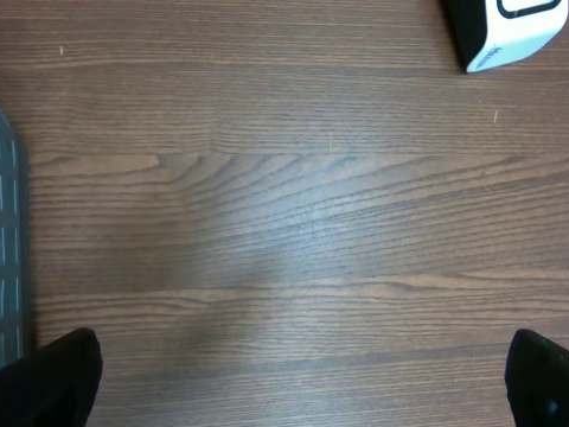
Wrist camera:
* **the white barcode scanner horizontal offset from tool tip (millimetres):** 186 right
* **the white barcode scanner approach depth from the fingertips (millimetres):** 316
